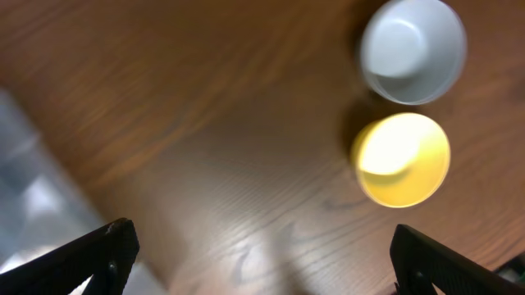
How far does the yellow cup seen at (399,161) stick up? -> 0.036 meters
